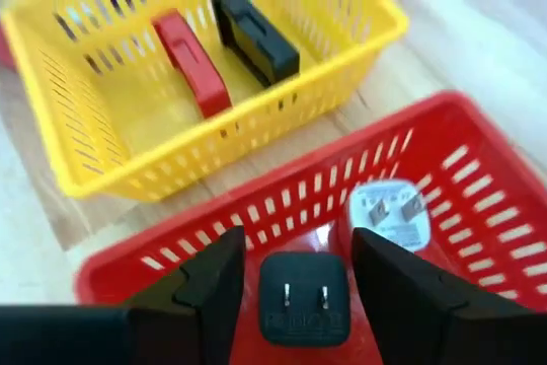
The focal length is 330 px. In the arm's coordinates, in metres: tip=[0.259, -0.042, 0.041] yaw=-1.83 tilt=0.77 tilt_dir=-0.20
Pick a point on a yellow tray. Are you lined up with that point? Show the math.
Yellow tray: at (134, 146)
Where the gripper would land if lowered vertically: (298, 267)
Offset right in the image: about -0.090 m
Offset up in the image: about 0.067 m
Image right, in the arm's axes = (cos(yaw), sin(yaw)) = (cos(-1.83), sin(-1.83)) = (-0.256, -0.967)
Image up, in the arm's axes = (-sin(yaw), cos(yaw)) = (0.967, -0.256)
Move = offset right * image right + offset up * image up = -0.090 * (-0.256, -0.967) + 0.067 * (0.967, -0.256) = (0.088, 0.070) m
Goal = tip + move = (0.259, -0.042) + (0.088, 0.070) = (0.347, 0.028) m
Distance to move = sqrt(0.088^2 + 0.070^2) = 0.112 m
Lined up (within 0.02 m)? 0.112 >= 0.02, so no
